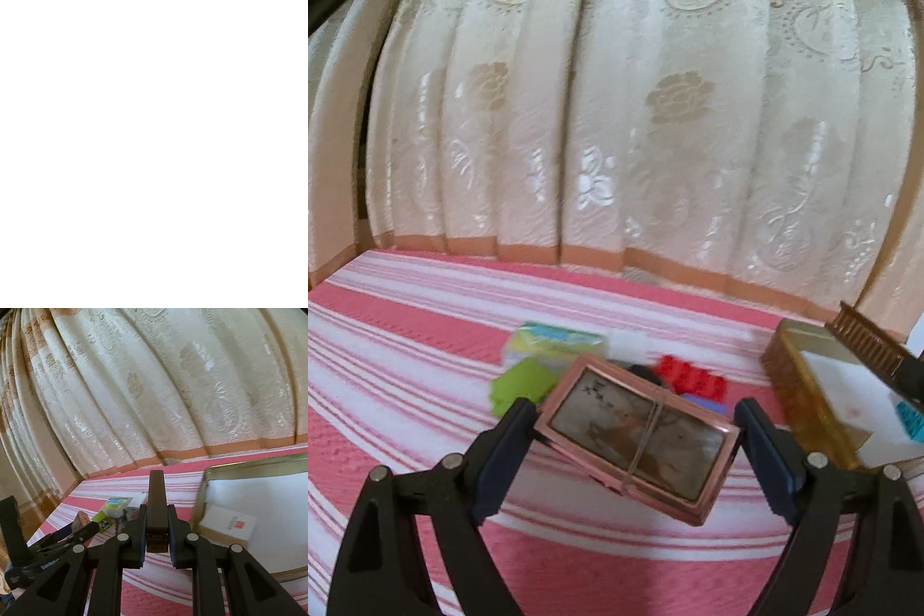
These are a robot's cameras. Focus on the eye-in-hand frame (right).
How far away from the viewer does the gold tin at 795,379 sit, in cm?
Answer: The camera is 22.0 cm from the gold tin at 795,379.
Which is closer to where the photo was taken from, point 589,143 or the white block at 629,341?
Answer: The white block at 629,341 is in front.
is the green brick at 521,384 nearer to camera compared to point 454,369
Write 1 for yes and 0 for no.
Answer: 1
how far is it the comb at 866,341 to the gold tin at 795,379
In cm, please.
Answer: approx 10.2 cm
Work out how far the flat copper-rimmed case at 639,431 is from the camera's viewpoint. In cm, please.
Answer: About 9.6 cm from the camera.
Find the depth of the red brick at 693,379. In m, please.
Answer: Depth: 0.227 m.
